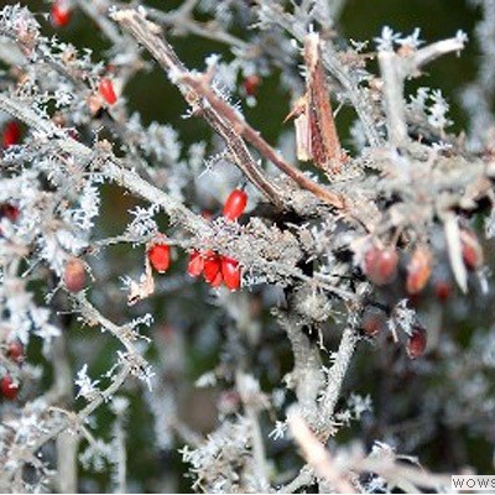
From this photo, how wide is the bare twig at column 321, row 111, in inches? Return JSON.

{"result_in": 0.2}

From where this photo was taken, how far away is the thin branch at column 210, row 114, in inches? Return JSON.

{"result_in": 12.7}

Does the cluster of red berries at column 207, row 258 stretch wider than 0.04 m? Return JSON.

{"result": false}

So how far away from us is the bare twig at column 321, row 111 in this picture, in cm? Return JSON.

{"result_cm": 34.1}

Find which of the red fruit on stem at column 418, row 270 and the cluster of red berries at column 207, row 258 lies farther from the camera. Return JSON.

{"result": "cluster of red berries"}

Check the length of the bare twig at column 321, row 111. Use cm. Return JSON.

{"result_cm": 3.3}

